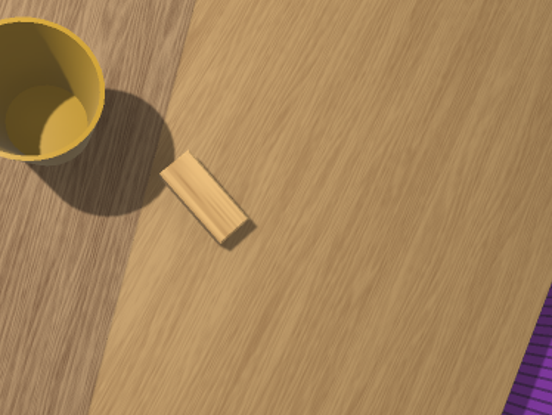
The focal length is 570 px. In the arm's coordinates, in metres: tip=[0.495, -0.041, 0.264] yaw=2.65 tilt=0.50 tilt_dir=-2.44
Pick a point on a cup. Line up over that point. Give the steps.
Cup: pixel (25, 90)
Going straight down, the gripper lands at: (162, 303)
Offset right in the picture ~ -0.104 m
Offset up in the picture ~ 0.151 m
Picture right, in the arm's axes = (cos(yaw), sin(yaw)) = (cos(2.65), sin(2.65)) = (-0.882, 0.472)
Picture up, in the arm's axes = (-sin(yaw), cos(yaw)) = (-0.472, -0.882)
Move = offset right * picture right + offset up * picture up = -0.104 * (-0.882, 0.472) + 0.151 * (-0.472, -0.882) = (0.020, -0.182) m
New position = tip + move = (0.495, -0.041) + (0.020, -0.182) = (0.515, -0.223) m
Length of the move = sqrt(0.020**2 + (-0.182)**2) = 0.183 m
Lined up to begin with (within 0.02 m)? 0.183 >= 0.02, so no
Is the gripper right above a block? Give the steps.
Block: pixel (202, 197)
Going straight down, the gripper lands at: (162, 303)
Offset right in the picture ~ 0.025 m
Offset up in the picture ~ 0.078 m
Picture right, in the arm's axes = (cos(yaw), sin(yaw)) = (cos(2.65), sin(2.65)) = (-0.882, 0.472)
Picture up, in the arm's axes = (-sin(yaw), cos(yaw)) = (-0.472, -0.882)
Move = offset right * picture right + offset up * picture up = 0.025 * (-0.882, 0.472) + 0.078 * (-0.472, -0.882) = (-0.059, -0.057) m
New position = tip + move = (0.495, -0.041) + (-0.059, -0.057) = (0.436, -0.098) m
Length of the move = sqrt((-0.059)**2 + (-0.057)**2) = 0.082 m
Lined up (within 0.02 m)? 0.082 >= 0.02, so no
